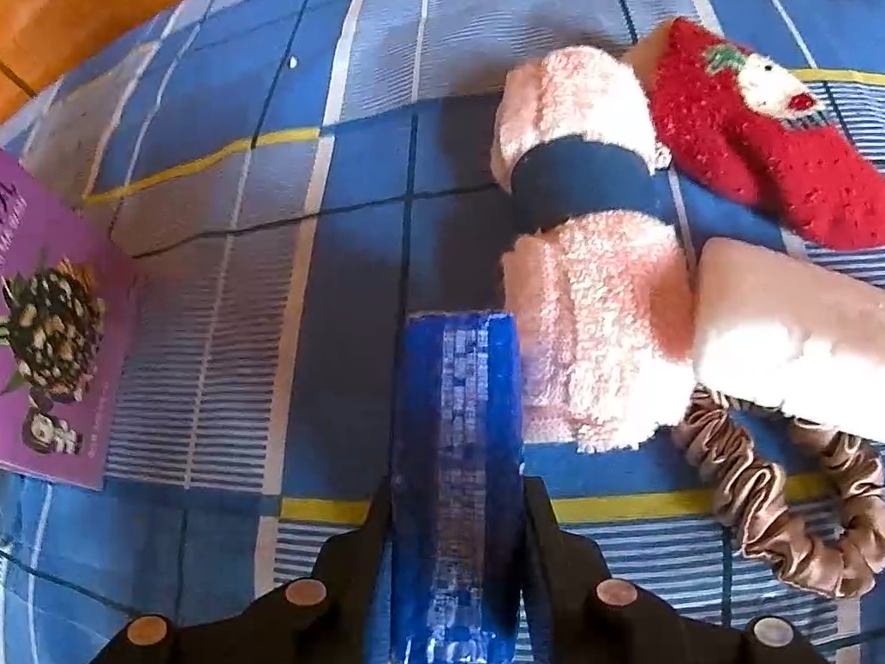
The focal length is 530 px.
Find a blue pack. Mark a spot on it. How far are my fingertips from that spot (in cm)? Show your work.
Where the fingertips would meet: at (462, 496), depth ~ 12.9 cm
Blue pack: at (458, 482), depth ~ 10.5 cm
Forward = object depth - fingertip depth = 10.5 - 12.9 = -2.4 cm
Right of the fingertips ~ -0.1 cm
Down from the fingertips ~ -1.0 cm
Distance = sqrt(forward**2 + right**2 + down**2) = sqrt((-2.4)**2 + (-0.1)**2 + (-1.0)**2) = 2.6 cm
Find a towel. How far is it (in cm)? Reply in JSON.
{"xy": [591, 285], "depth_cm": 11.9}
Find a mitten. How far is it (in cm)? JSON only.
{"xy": [780, 148], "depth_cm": 12.6}
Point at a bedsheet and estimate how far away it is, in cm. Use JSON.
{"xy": [317, 234], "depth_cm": 19.3}
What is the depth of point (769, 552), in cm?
10.8
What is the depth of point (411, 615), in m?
0.10
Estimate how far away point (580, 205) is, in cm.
13.1
